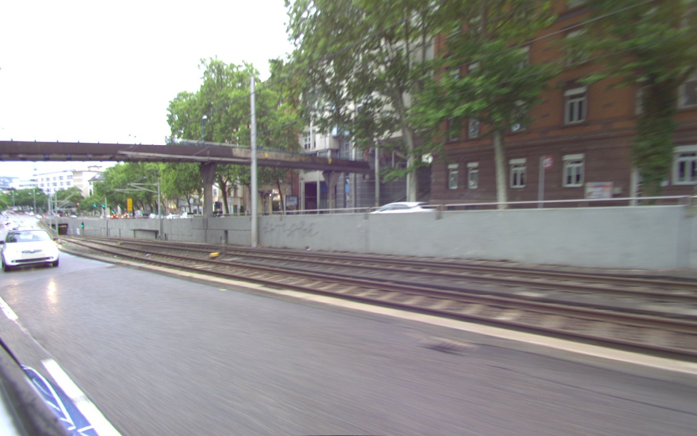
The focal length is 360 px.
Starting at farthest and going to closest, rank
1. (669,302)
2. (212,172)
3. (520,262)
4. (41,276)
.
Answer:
(212,172), (41,276), (520,262), (669,302)

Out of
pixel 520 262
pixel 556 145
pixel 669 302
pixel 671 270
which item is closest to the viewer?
pixel 669 302

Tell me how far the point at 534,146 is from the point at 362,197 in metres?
19.0

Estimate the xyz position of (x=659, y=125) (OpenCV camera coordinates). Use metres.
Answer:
(13.10, -3.66, 14.99)

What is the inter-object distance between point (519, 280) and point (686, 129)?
16485 millimetres

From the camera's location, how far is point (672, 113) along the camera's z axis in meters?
14.8

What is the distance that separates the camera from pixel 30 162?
800 inches

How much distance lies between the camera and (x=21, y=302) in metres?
7.51

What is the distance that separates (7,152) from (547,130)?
3119 cm

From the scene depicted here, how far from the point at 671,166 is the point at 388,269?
43.8 feet

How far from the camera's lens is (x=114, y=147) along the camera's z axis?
73.5ft

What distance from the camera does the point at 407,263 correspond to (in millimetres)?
12924

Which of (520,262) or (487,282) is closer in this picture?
(487,282)

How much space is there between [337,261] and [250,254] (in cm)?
649

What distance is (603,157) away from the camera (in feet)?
68.2

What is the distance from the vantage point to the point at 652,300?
655 cm

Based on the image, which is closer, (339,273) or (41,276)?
(339,273)

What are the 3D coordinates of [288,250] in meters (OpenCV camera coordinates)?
(-2.82, 1.73, 18.84)

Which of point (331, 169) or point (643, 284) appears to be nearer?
point (643, 284)

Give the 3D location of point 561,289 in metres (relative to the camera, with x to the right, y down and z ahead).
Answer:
(4.52, 1.47, 7.52)

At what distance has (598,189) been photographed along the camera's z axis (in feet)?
69.2

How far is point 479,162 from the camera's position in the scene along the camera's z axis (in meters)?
27.1

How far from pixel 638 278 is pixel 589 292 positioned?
236cm
